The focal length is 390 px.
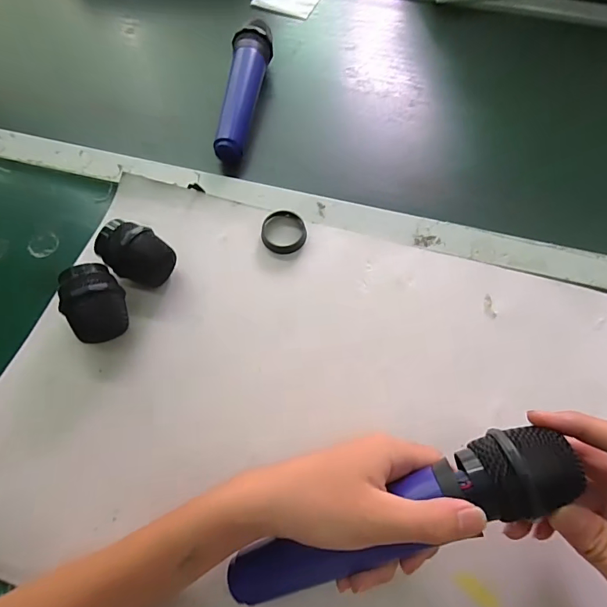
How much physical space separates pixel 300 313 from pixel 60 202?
0.283 m

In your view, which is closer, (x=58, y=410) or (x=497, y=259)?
(x=58, y=410)

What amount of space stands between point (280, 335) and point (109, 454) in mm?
160

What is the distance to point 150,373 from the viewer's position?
12.79 inches

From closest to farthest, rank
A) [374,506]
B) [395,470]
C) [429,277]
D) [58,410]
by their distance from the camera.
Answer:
[374,506], [395,470], [58,410], [429,277]

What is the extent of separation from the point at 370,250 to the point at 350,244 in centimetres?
2.0

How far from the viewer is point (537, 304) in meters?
0.348

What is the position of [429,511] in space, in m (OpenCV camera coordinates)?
(0.066, 0.109, 0.203)

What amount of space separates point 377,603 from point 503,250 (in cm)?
31.3

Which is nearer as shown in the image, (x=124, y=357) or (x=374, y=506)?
(x=374, y=506)

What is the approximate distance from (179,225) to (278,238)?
9.7 cm

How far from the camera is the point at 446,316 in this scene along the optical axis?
0.343 metres

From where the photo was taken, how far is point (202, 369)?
1.067 ft

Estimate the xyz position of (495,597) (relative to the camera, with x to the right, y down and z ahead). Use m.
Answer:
(0.127, 0.196, 0.258)

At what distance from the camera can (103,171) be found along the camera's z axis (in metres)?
0.419

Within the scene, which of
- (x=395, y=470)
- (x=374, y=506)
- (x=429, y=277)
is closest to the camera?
(x=374, y=506)

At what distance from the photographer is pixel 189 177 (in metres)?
0.414

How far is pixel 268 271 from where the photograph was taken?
0.358 meters

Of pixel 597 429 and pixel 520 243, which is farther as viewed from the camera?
pixel 520 243

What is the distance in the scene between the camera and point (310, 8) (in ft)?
1.886

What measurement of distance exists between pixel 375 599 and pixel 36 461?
0.859 feet

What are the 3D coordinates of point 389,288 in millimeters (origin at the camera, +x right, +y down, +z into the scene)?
(79, -14, 354)

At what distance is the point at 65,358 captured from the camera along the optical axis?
0.326 m
